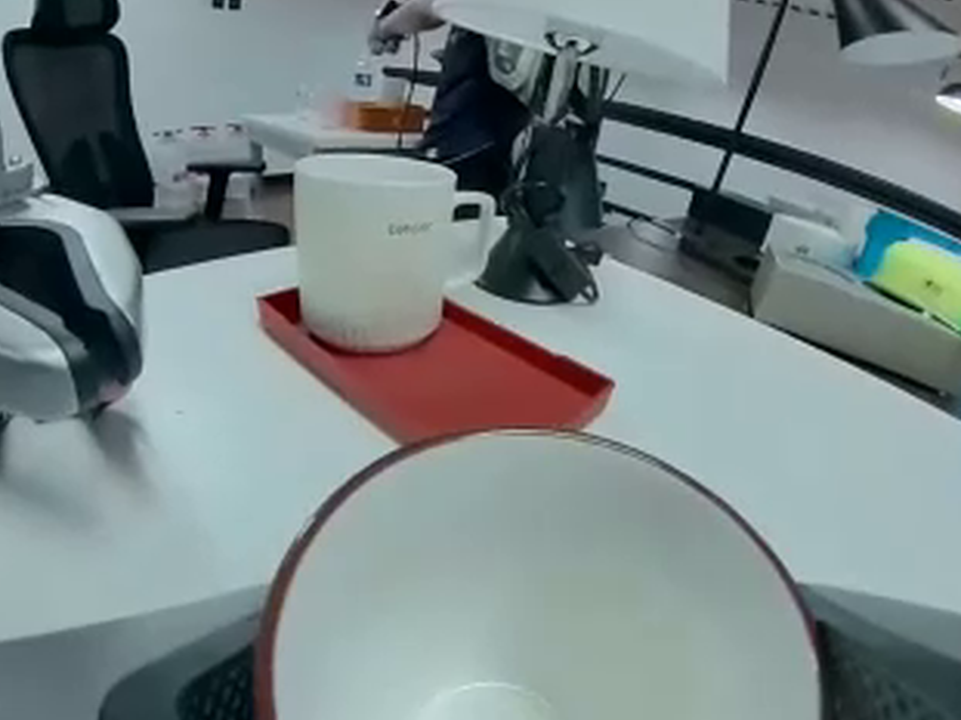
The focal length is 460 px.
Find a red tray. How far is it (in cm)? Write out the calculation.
Pixel: (471, 375)
Opposite edges: (298, 360), (609, 389)
Size in pixels = √((609 - 298)² + (389 - 360)²) = 312 px
True size ≈ 17.2 cm
Depth = focal length × true size / size in pixels = 460 × 17.2 / 312 = 25.4 cm
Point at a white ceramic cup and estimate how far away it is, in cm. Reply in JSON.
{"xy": [381, 251], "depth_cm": 22.3}
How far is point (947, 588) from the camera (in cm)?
18.2
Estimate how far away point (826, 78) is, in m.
3.65
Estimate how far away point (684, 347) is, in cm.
35.7
